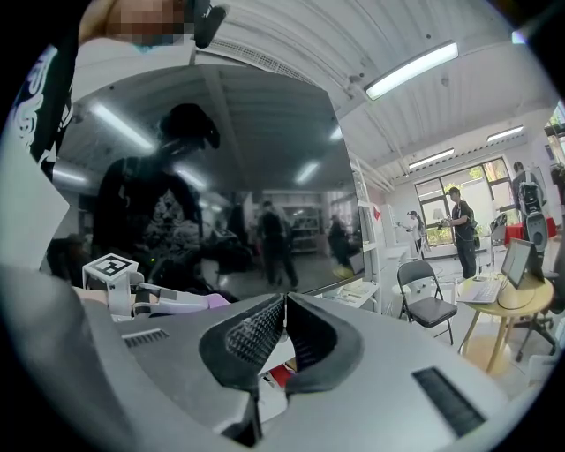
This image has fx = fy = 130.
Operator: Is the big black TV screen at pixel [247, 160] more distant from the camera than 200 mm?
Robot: Yep
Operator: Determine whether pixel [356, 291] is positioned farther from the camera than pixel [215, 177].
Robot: Yep
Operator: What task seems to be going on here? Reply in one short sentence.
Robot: No clear task can be made out, as the gripper is just facing a large dark screen in a room with people.
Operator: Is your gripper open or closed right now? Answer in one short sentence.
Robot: My gripper looks closed, with the tips of its fingers together.
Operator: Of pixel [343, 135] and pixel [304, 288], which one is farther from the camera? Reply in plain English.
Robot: That would be pixel [343, 135].
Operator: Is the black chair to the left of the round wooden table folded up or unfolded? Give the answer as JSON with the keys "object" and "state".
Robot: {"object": "black chair", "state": "unfolded"}
